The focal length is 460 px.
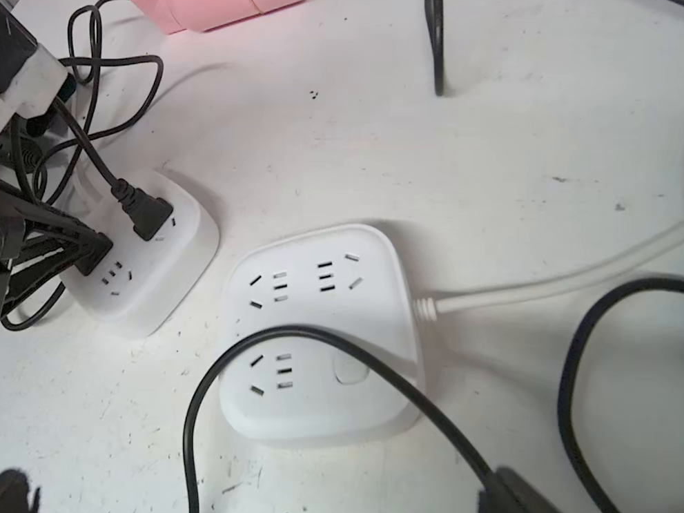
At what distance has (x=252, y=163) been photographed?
1.089 ft

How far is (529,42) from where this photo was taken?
0.315 meters

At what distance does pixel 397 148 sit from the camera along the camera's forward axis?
0.304m

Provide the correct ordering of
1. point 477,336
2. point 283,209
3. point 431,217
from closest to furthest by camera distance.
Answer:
point 477,336 < point 431,217 < point 283,209

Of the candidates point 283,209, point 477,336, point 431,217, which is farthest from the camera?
point 283,209

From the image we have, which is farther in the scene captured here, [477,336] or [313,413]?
[477,336]

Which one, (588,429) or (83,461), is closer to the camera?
(588,429)

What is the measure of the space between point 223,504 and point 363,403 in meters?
0.091

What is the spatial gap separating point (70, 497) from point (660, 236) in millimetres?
328

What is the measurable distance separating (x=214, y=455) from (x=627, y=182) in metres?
0.245

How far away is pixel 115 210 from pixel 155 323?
0.082 m

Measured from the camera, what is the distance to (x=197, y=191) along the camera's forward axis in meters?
0.334

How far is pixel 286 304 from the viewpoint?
23.8 cm

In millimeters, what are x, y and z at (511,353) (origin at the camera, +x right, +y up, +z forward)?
(74, -40, 233)

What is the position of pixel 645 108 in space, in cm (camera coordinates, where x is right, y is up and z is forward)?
(15.4, 7.3, 27.3)

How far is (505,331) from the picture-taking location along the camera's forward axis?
23.8cm

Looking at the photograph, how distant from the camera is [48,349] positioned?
0.303 m

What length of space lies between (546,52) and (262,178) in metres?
0.192

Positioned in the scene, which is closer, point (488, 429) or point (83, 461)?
point (488, 429)

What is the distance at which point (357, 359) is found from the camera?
210 mm

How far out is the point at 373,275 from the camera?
234mm

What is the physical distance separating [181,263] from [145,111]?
0.190 meters

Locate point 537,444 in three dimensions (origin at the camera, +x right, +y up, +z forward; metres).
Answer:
(0.077, -0.071, 0.215)
